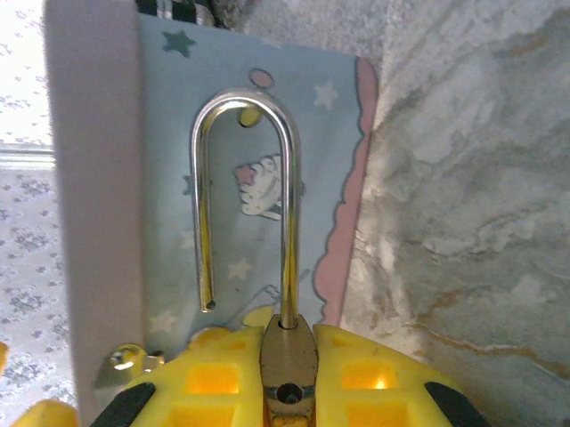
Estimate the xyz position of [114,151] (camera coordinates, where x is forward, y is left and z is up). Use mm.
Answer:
(83, 41, 15)

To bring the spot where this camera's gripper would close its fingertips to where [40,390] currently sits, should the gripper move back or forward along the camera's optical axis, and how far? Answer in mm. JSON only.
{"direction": "forward", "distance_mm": 455}

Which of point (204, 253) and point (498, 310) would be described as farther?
point (204, 253)

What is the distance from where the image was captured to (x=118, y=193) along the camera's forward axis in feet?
0.279

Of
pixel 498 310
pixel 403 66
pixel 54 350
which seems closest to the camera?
pixel 498 310

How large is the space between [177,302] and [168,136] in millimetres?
45

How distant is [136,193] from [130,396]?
1.87 inches

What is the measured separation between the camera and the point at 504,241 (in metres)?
0.064

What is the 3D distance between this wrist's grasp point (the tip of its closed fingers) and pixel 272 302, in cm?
1.3

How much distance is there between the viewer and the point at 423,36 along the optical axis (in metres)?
0.079

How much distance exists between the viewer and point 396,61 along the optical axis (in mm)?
88

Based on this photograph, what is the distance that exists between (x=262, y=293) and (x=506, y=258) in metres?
0.062

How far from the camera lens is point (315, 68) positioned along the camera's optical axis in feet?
0.305

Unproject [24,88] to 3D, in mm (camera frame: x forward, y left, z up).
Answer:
(552, 421, 200)

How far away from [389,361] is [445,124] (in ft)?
0.169

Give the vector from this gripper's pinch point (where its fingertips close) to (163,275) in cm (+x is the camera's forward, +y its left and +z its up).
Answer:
(0.1, 3.5, 1.9)

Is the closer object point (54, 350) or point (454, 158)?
point (454, 158)

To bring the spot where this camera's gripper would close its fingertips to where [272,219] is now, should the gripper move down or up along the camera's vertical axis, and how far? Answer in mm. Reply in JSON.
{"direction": "up", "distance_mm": 34}

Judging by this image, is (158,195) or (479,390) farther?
(158,195)

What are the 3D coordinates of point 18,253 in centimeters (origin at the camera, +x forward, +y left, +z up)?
(62.0, 48.4, -7.4)

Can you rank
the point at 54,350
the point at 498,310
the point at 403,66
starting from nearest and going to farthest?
the point at 498,310 → the point at 403,66 → the point at 54,350

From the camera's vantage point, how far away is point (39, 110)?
1.964ft

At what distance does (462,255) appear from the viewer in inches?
2.84

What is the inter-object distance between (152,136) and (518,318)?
0.286 feet

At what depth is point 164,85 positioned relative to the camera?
0.276ft

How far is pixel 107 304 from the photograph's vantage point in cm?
8.9
